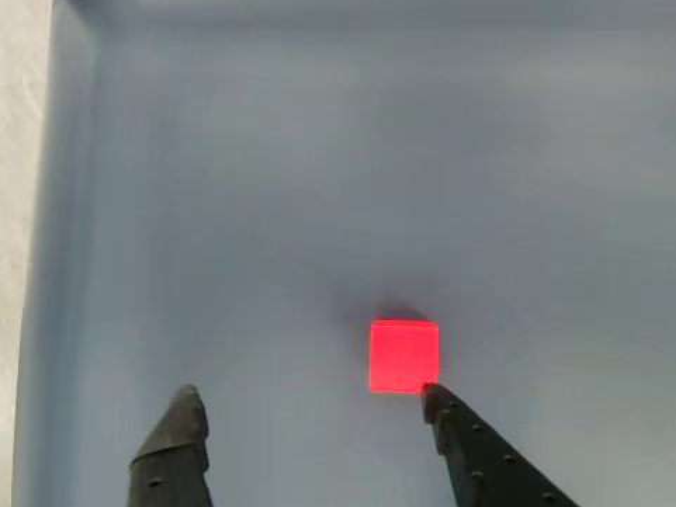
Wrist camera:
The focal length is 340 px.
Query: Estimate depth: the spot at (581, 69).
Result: around 15.9 centimetres
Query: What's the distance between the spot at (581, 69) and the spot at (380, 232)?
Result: around 11.8 centimetres
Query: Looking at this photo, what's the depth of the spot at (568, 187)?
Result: around 15.3 centimetres
